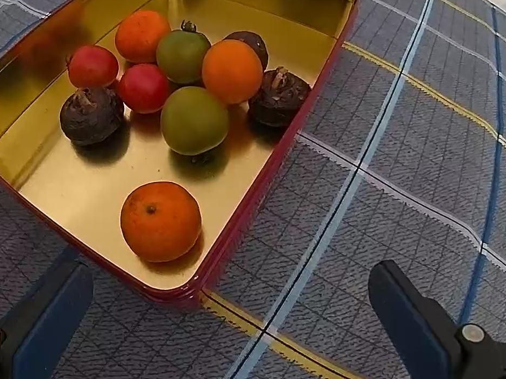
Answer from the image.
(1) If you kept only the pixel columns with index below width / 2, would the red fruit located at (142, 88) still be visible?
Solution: yes
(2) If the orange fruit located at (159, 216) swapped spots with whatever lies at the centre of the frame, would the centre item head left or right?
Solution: left
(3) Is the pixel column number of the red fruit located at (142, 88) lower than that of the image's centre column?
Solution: yes
